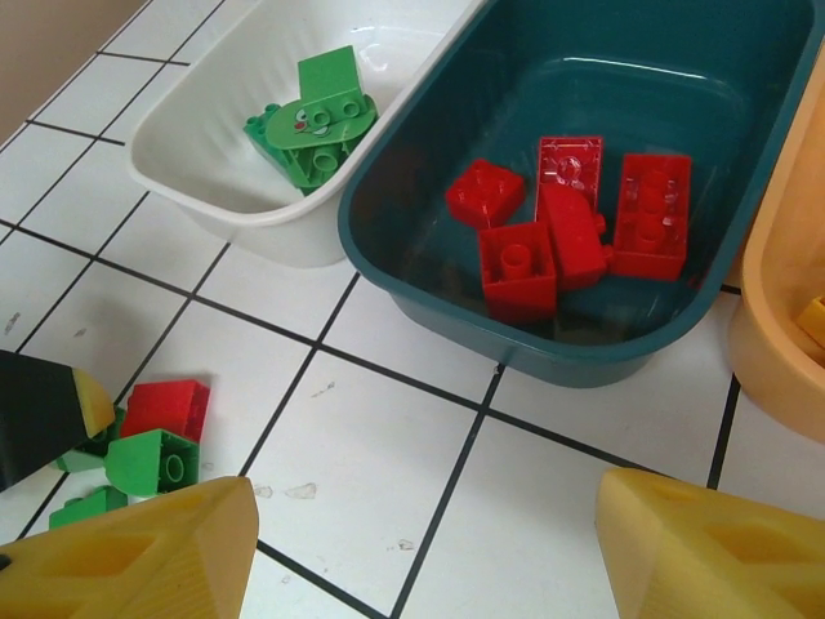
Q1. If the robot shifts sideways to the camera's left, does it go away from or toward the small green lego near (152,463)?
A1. toward

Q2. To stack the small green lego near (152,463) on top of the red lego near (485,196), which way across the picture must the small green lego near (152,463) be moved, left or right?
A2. right

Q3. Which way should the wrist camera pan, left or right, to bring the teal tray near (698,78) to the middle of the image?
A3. right

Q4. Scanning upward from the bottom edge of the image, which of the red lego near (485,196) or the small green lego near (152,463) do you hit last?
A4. the red lego

